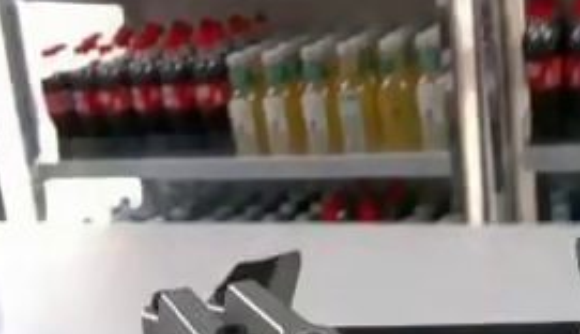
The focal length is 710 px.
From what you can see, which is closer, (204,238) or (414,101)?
(204,238)

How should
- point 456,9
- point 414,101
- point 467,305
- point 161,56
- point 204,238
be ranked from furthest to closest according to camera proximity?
point 161,56
point 414,101
point 456,9
point 204,238
point 467,305

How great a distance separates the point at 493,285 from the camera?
0.529 meters

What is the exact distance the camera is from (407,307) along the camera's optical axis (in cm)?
52.3

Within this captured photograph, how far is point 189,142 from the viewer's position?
143.0 centimetres

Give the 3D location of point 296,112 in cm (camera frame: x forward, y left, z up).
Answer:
(130.9, -1.7, 10.0)

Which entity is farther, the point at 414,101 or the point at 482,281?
the point at 414,101

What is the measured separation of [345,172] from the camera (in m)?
1.254

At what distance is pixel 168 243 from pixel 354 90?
0.583m

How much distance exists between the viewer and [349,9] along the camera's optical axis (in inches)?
60.17

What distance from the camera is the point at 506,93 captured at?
1.097 metres

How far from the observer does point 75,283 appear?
684 mm

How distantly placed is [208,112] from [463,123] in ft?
1.759

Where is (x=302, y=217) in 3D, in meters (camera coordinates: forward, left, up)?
(1.414, -0.031, -0.096)

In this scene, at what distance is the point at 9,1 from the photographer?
238.0 centimetres

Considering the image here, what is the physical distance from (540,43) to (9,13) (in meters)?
1.841

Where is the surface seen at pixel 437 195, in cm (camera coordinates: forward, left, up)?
(140.2, -29.7, -5.8)

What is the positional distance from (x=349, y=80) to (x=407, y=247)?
660 mm

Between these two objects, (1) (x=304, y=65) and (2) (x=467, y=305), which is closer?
(2) (x=467, y=305)

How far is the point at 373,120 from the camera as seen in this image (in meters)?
1.246

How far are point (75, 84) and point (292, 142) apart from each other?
48.0 centimetres

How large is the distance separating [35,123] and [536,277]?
86.40 inches

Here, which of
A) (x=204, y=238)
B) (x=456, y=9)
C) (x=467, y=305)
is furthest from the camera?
(x=456, y=9)
